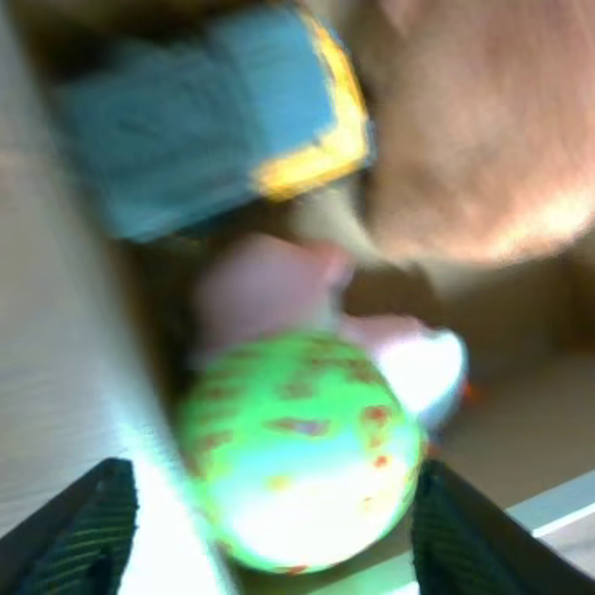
The width across the green numbered ball works out to 57 mm.
